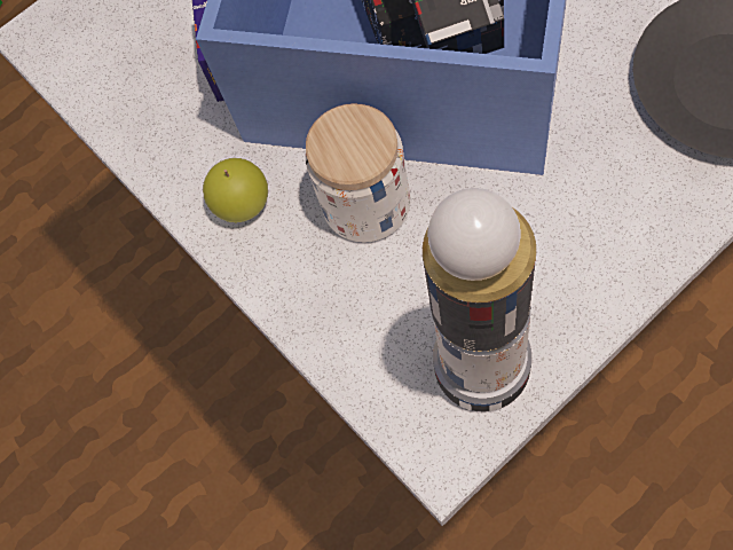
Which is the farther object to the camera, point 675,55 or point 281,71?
point 675,55

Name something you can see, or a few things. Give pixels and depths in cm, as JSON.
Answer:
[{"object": "jar", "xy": [359, 172], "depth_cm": 79.7}, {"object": "ball", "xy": [474, 234], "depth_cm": 55.3}]

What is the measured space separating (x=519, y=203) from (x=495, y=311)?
11.91 inches

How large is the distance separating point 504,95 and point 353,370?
0.903ft

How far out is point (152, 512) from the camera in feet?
5.858

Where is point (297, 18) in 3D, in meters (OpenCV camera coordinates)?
(-0.073, -0.270, 1.007)

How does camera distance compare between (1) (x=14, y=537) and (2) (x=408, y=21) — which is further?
(1) (x=14, y=537)

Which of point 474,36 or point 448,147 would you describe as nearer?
point 474,36

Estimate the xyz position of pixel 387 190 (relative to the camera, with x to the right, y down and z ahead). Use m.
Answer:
(0.018, -0.073, 0.822)

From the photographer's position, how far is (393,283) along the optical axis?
0.882m

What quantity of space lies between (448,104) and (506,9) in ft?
0.707

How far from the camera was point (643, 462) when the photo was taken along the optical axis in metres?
1.712

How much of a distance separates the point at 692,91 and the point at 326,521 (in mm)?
1107

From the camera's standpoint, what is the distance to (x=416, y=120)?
85.8 centimetres

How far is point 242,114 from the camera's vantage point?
0.907m

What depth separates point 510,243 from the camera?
22.12 inches

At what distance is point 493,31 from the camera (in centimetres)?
80.0

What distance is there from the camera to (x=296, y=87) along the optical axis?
0.845 m
